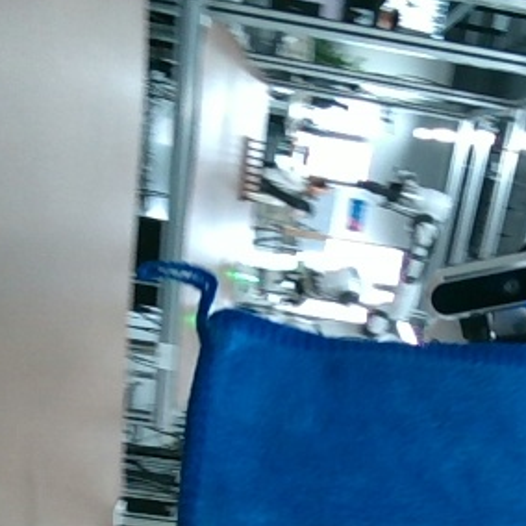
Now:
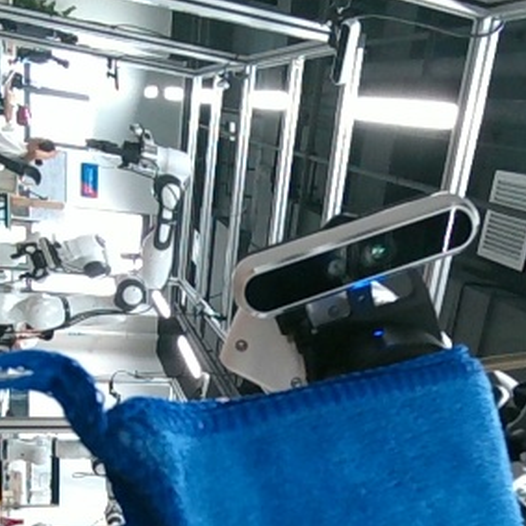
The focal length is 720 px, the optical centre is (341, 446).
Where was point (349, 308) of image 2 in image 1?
moved
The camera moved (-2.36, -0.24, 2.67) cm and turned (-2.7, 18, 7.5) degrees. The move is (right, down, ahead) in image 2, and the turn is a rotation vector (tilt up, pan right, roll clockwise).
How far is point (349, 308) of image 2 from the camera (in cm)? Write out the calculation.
Match in image 1: it moved, so can't triangulate
Depth ~ 30.0 cm
